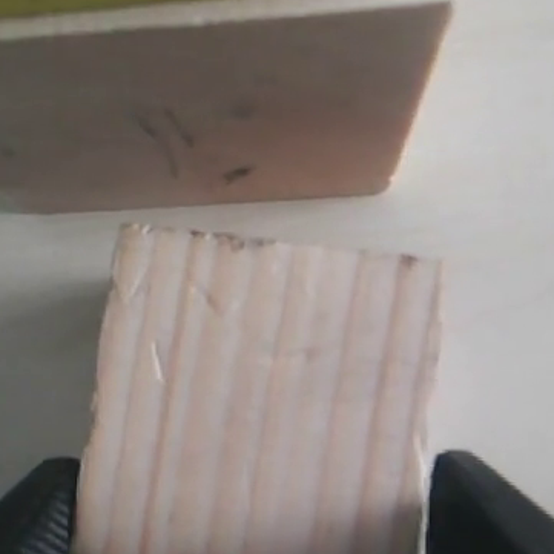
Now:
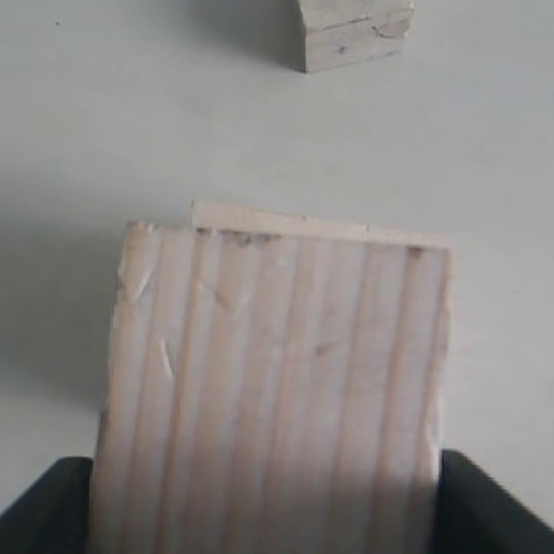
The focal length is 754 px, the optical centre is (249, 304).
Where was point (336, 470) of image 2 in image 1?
moved
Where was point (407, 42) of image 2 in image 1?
out of view
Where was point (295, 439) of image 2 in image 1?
moved
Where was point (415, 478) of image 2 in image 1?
moved
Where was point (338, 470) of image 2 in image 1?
moved
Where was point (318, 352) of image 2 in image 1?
moved
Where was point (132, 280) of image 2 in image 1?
moved
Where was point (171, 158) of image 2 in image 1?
out of view
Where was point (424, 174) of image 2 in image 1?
out of view
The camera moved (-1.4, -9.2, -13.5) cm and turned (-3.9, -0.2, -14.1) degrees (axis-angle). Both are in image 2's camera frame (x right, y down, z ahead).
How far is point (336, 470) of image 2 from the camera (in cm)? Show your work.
Same point in image 1: it moved, so can't triangulate
Estimated depth ≈ 10.3 cm
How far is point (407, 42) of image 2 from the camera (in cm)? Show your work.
Same point in image 1: out of view, so can't triangulate
Estimated depth ≈ 30.5 cm
